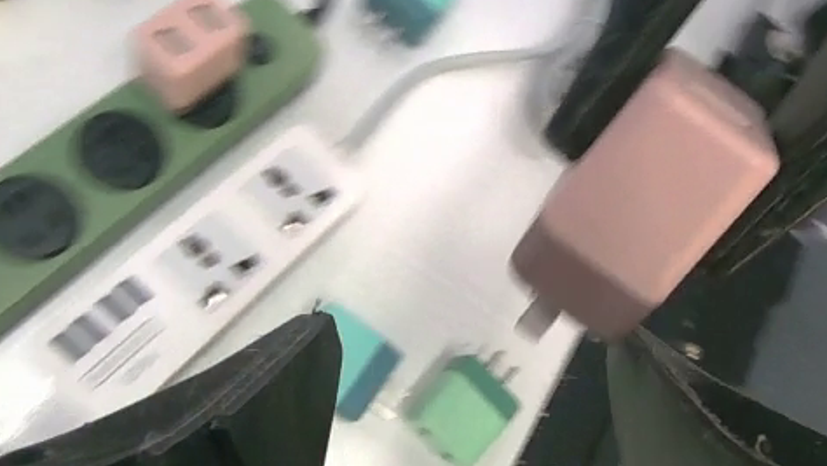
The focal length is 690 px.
For the green strip near (30, 203) to get to the white strip near (205, 264), it must be dragged across the image to the right.
direction to move the green strip near (30, 203) to reach the pink plug near (649, 194), left or right: right
toward the white strip near (205, 264), the camera-relative depth direction for the pink plug near (649, 194): farther
For the white strip near (205, 264) versus the pink plug near (649, 194) in the camera frame, the vertical direction is down.
toward the green strip near (30, 203), the camera-relative depth direction for the pink plug near (649, 194): farther
